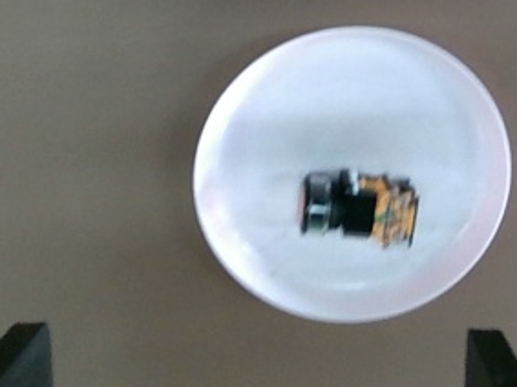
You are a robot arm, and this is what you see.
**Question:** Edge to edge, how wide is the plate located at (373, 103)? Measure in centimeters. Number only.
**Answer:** 18.5

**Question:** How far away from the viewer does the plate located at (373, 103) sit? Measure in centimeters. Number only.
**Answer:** 41.6

